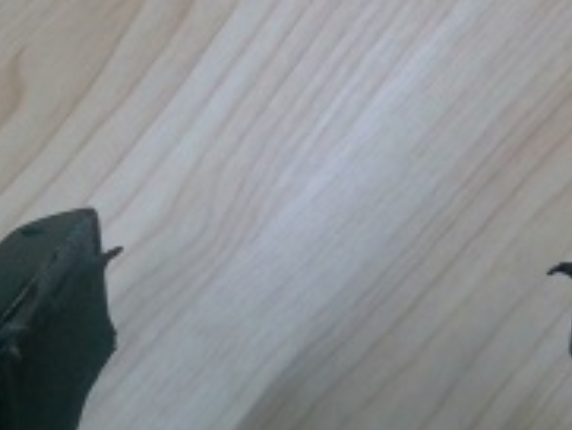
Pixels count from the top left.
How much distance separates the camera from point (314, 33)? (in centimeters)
~16.5 cm

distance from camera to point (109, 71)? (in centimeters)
~17.1 cm

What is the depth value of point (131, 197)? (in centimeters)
~15.4 cm

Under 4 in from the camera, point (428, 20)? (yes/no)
No

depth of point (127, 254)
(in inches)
~5.8 in

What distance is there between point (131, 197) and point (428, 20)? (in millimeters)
~79 mm

